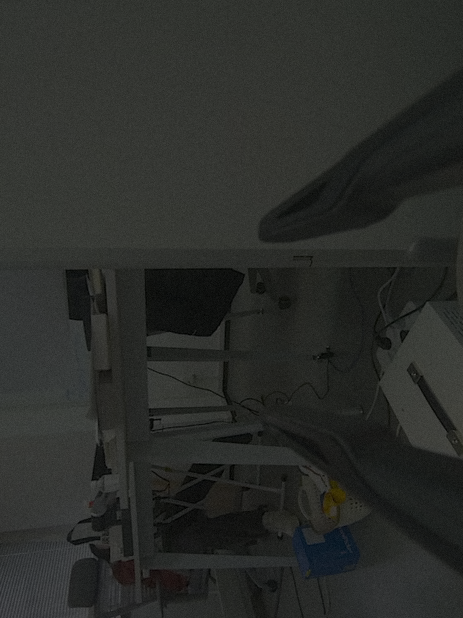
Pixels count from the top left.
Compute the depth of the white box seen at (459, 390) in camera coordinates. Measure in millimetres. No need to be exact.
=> 638
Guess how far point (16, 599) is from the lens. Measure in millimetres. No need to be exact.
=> 2209
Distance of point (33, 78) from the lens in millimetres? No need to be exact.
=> 469
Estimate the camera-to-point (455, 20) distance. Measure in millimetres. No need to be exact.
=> 541
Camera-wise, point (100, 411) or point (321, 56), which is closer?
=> point (321, 56)
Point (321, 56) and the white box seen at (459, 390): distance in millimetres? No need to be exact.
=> 526
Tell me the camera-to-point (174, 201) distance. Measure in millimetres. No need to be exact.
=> 553
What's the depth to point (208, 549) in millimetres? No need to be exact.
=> 1790
